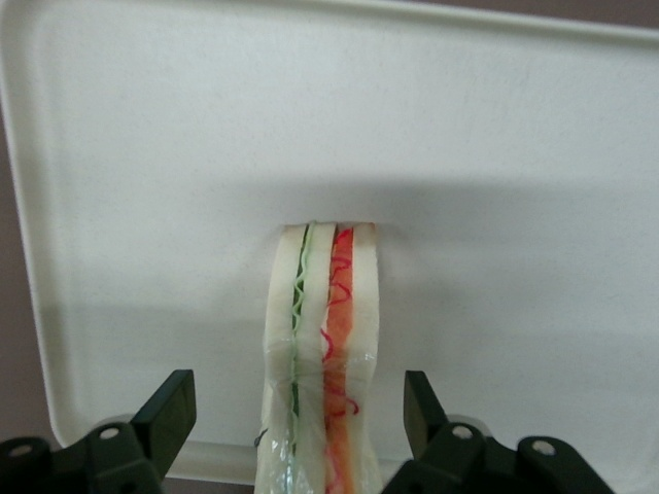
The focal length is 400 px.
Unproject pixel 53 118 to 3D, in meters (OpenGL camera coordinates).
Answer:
(-0.134, 0.064, -0.191)

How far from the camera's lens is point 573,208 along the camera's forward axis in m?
0.201

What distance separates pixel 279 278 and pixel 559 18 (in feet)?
0.550

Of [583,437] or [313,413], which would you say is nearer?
[313,413]

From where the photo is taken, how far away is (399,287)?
216 millimetres

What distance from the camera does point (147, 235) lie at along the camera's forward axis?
0.208 metres

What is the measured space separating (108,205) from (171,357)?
0.302ft

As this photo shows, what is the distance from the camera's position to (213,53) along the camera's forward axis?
0.181 m

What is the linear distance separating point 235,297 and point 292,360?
0.253 feet

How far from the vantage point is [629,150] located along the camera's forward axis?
19.2 centimetres

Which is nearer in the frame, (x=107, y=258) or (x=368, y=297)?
(x=368, y=297)

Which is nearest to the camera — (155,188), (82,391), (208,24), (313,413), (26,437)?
(26,437)

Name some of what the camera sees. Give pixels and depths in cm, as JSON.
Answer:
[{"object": "tray", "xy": [494, 134], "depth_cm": 19.0}]

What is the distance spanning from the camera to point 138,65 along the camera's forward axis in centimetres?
18.3

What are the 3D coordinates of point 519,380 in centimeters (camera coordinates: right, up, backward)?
(11.0, -7.5, -23.3)

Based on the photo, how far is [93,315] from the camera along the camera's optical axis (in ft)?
0.732

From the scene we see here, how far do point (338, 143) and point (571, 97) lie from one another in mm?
111

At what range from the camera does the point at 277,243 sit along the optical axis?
20.9 centimetres
